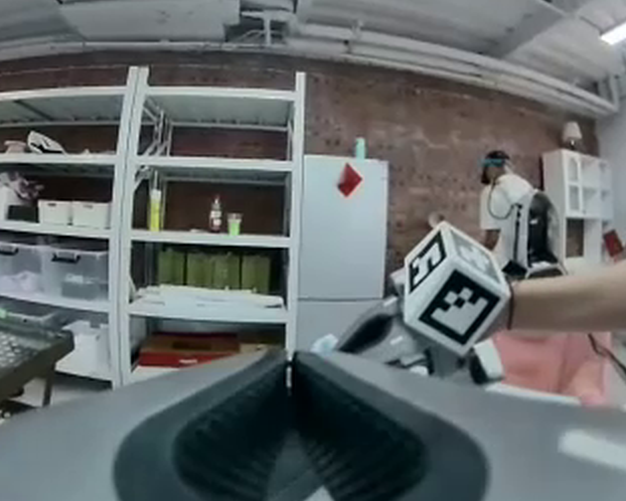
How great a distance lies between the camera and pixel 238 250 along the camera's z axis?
192.5 cm

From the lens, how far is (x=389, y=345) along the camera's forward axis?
0.291 m

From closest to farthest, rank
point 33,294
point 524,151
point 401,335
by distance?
point 401,335, point 33,294, point 524,151

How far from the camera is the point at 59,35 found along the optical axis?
1739mm

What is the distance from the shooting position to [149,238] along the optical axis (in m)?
1.567

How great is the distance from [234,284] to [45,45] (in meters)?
2.642

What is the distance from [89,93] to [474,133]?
311.7 centimetres

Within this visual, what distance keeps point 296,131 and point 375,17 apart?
4.846 ft

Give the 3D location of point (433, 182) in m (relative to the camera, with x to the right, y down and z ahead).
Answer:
(1.058, -0.572, 2.525)

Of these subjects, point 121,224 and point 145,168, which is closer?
point 121,224

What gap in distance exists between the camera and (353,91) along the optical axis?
2.326 metres

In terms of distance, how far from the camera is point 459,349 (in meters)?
0.252

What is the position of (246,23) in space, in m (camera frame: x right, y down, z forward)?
(-0.510, -1.819, 1.978)

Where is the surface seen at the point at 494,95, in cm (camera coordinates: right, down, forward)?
(185.9, -148.5, 258.9)

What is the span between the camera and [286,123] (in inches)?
83.71

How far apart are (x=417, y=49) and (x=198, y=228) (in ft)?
7.165

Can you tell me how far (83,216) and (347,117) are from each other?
2.059 m

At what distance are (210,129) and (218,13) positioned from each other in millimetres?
875

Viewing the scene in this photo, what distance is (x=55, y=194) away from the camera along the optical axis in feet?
6.247

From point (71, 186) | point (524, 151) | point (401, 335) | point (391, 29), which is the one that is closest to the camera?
point (401, 335)

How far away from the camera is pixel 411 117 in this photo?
8.004ft

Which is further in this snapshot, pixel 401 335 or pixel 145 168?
pixel 145 168

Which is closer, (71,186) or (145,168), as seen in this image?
(145,168)
